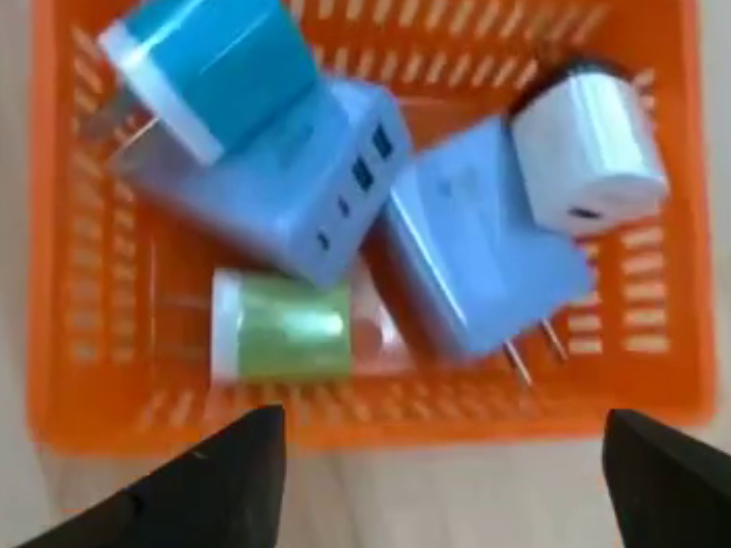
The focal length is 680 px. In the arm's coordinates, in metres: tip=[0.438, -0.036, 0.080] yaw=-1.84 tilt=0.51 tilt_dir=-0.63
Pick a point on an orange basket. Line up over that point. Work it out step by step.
Orange basket: pixel (426, 19)
Going straight down, the gripper lands at: (394, 428)
Error right in the picture ≈ 0.012 m
Error up in the picture ≈ 0.105 m
Picture right, in the arm's axes = (cos(yaw), sin(yaw)) = (cos(-1.84), sin(-1.84)) = (-0.266, -0.964)
Picture up, in the arm's axes = (-sin(yaw), cos(yaw)) = (0.964, -0.266)
Move = error right * picture right + error up * picture up = 0.012 * (-0.266, -0.964) + 0.105 * (0.964, -0.266) = (0.098, -0.039) m
New position = tip + move = (0.438, -0.036) + (0.098, -0.039) = (0.536, -0.075) m
Distance to move = sqrt(0.098^2 + (-0.039)^2) = 0.105 m
Lined up before moving (within 0.02 m)? 0.105 >= 0.02, so no
